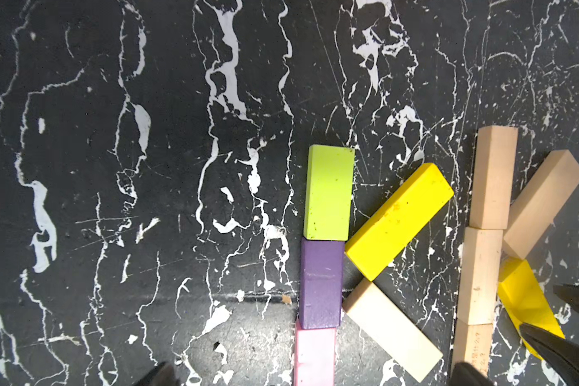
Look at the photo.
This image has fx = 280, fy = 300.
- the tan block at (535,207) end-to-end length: 9.1 cm.
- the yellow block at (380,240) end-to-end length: 9.0 cm.
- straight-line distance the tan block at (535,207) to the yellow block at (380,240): 14.0 cm.
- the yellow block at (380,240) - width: 3.3 cm.
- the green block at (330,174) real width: 3.1 cm.
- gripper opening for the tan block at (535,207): 3.3 cm.
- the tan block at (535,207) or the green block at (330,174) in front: The green block.
